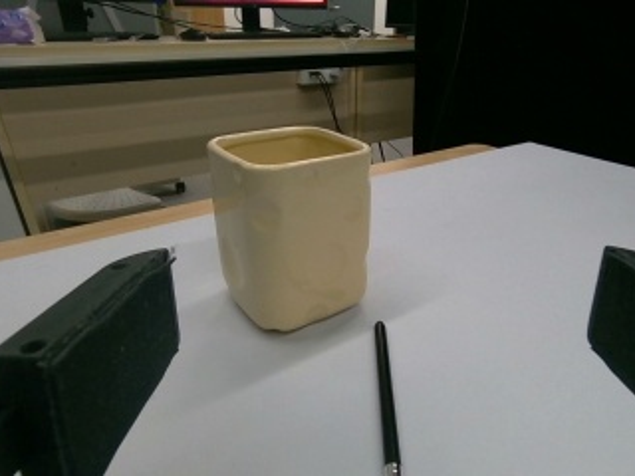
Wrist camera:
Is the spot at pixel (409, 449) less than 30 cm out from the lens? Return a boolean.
true
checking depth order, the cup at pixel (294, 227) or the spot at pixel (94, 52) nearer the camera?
the cup at pixel (294, 227)
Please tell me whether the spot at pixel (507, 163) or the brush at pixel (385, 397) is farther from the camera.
the spot at pixel (507, 163)
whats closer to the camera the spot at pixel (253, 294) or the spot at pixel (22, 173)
the spot at pixel (253, 294)
